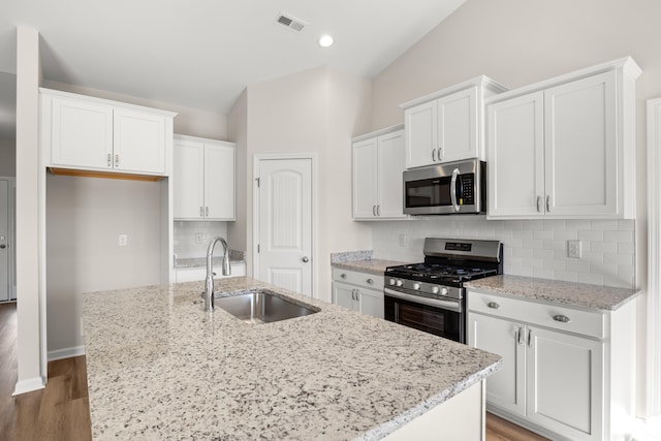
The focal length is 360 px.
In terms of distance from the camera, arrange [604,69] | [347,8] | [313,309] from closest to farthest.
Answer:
1. [313,309]
2. [604,69]
3. [347,8]

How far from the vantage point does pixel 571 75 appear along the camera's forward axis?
7.32 feet

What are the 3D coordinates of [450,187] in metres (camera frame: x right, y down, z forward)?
(0.93, -0.26, 2.79)

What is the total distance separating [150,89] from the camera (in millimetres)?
3785

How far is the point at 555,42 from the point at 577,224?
135 cm

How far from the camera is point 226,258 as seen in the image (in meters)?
1.67

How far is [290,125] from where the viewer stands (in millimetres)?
3881

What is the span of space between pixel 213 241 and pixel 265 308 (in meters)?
0.67

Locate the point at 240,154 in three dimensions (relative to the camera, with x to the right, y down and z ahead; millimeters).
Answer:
(-1036, -758, 4137)

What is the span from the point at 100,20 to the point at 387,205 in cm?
284

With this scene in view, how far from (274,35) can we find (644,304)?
3.46 m

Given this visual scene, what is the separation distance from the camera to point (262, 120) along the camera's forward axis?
3.92 metres

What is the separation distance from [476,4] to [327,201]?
2.24 meters

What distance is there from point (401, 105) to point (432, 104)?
32cm

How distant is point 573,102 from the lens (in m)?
2.25

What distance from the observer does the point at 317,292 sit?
3.77 meters

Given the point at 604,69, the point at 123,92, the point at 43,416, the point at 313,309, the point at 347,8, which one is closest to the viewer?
the point at 313,309

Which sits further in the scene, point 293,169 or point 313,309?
point 293,169

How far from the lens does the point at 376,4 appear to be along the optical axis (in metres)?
3.09

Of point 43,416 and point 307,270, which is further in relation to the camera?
point 307,270

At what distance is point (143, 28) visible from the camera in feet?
9.62

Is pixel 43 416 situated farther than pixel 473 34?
No

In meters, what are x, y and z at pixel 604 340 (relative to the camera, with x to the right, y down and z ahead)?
(1.45, 0.63, 1.90)
